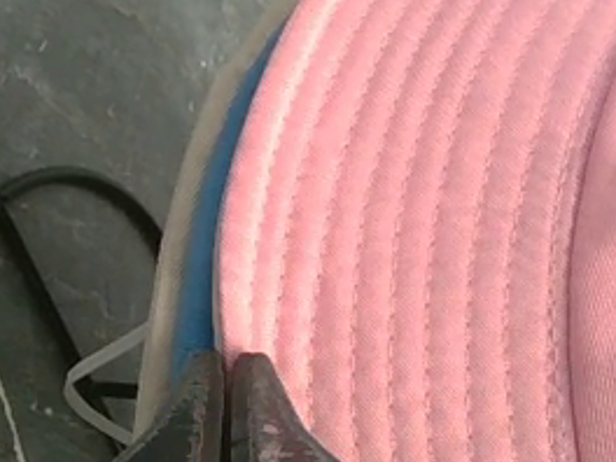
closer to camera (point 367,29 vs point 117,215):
point 367,29
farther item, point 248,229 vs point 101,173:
point 101,173
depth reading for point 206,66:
39.6 cm
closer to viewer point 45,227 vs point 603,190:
point 603,190
